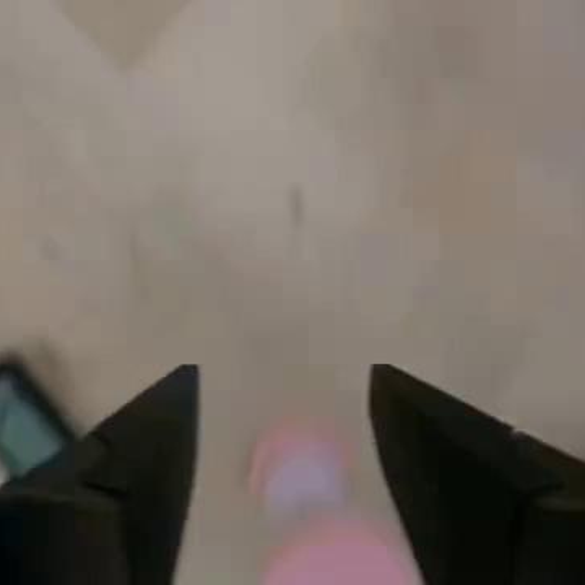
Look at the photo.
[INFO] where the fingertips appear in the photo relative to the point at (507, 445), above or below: Above
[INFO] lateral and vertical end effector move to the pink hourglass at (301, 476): Right by 2 cm and down by 10 cm
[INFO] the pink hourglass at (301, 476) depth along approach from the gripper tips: 10 cm
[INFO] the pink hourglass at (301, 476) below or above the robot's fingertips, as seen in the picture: Below
